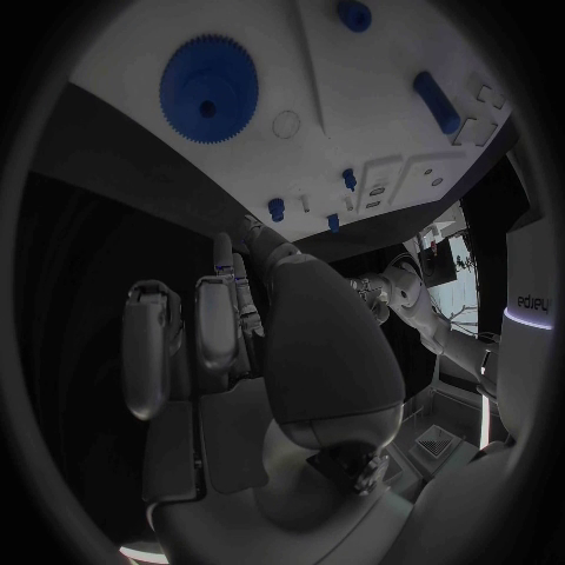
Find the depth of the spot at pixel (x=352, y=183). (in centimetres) 16.1 cm
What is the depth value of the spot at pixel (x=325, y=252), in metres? 0.494 m
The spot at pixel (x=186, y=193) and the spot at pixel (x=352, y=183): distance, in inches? 7.4 in
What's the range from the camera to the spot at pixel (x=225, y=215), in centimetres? 21.3 cm
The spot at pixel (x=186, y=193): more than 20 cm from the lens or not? No
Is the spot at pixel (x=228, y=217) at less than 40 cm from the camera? Yes
